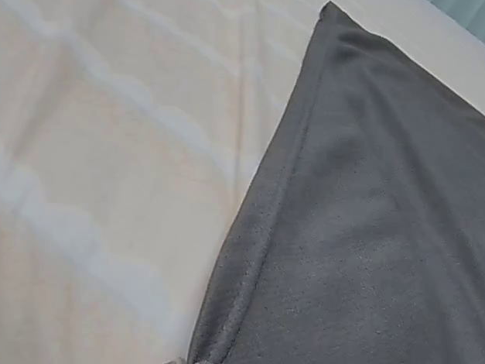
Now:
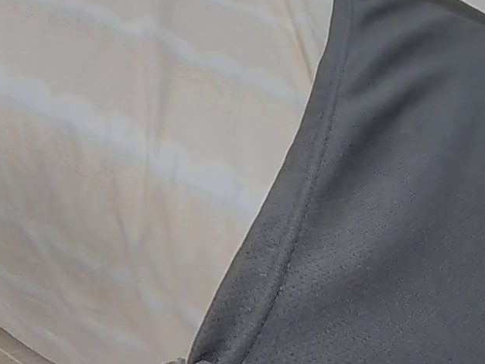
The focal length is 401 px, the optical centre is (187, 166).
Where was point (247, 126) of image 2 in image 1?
[132, 171]
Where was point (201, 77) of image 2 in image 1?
[101, 99]
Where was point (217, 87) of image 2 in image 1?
[115, 116]
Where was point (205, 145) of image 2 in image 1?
[68, 182]
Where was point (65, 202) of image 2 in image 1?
out of view
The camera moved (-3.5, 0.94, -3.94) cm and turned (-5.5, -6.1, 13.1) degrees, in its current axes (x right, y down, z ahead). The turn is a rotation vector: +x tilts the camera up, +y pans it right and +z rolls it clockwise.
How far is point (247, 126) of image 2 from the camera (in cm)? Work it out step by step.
In image 1: (132, 171)
Lens distortion: small
Corrected for the turn = (132, 171) rotated by (5.5, 6.1, -13.1) degrees = (173, 140)
Shift in x = 173 - 247 = -74 px
Pixels from centre = 173 - 187 = -14 px
Depth = (focal length × move right - pixels from centre × move ahead) / shift = (401 × (-3.5) - (-14) × (-3.94)) / (-74) = (-1403.5 - 55.16) / (-74) = -1458.66 / (-74) = 19.7 cm
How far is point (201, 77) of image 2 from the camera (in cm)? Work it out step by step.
In image 1: (101, 99)
Lens distortion: small
Corrected for the turn = (101, 99) rotated by (5.5, 6.1, -13.1) degrees = (126, 77)
Shift in x = 126 - 201 = -75 px
Pixels from centre = 126 - 187 = -61 px
Depth = (focal length × move right - pixels from centre × move ahead) / shift = (401 × (-3.5) - (-61) × (-3.94)) / (-75) = (-1403.5 - 240.34) / (-75) = -1643.84 / (-75) = 21.9 cm
